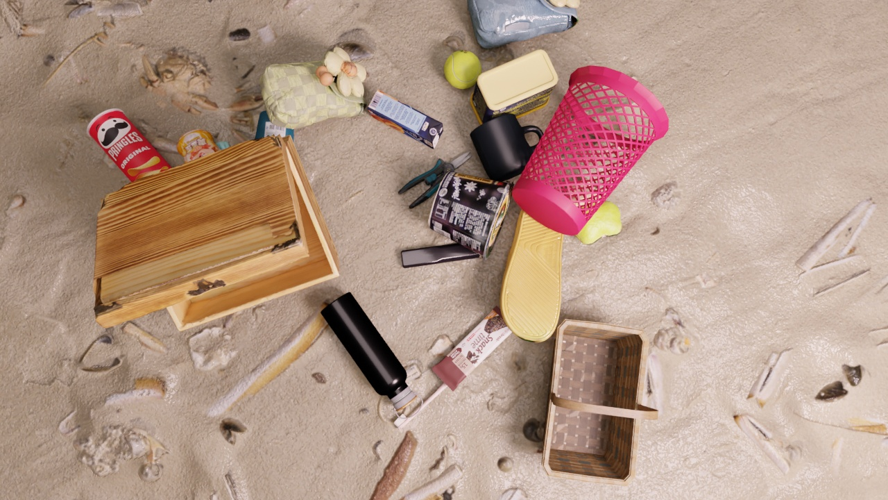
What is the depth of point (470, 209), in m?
1.01
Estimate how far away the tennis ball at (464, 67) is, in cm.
111.7
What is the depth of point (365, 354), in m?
1.04
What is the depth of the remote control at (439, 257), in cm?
111.0
